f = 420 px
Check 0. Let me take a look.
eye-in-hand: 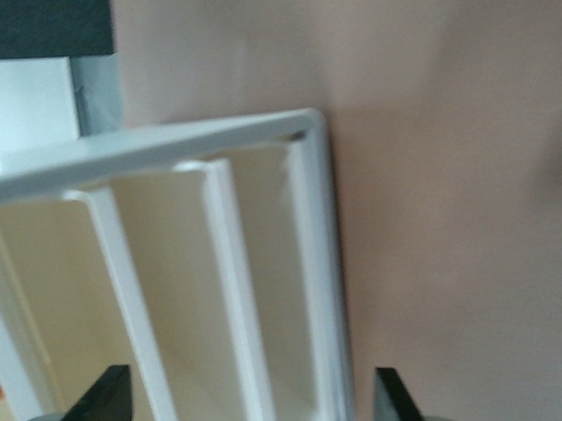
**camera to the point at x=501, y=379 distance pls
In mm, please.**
Approx. 236 mm.

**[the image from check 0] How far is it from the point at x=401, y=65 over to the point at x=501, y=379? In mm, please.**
Approx. 188 mm.

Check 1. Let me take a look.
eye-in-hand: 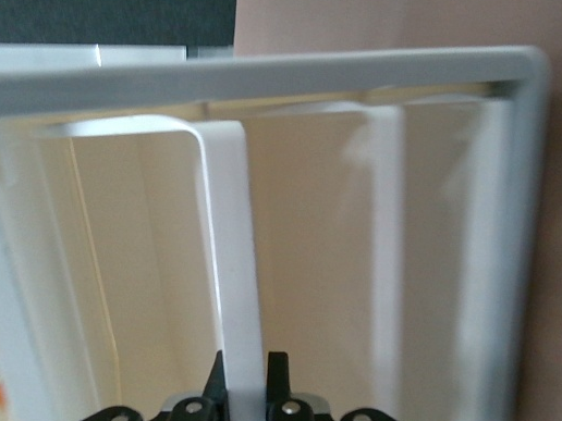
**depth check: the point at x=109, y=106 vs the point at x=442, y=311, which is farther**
The point at x=442, y=311.

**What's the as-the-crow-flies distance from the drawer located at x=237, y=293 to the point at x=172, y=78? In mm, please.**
Approx. 66 mm.

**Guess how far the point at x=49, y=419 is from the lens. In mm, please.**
Approx. 143 mm.

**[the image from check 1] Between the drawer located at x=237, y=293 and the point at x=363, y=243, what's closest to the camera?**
The drawer located at x=237, y=293.

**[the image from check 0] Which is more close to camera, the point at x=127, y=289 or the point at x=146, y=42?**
The point at x=127, y=289.

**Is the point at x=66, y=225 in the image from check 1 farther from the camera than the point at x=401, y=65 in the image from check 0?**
No.

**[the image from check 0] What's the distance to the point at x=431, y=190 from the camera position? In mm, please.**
Approx. 247 mm.

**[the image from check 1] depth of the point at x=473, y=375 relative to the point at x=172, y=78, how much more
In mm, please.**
Approx. 96 mm.

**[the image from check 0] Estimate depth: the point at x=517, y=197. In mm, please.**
Approx. 207 mm.

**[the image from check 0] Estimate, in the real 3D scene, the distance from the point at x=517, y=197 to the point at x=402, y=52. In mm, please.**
Approx. 101 mm.

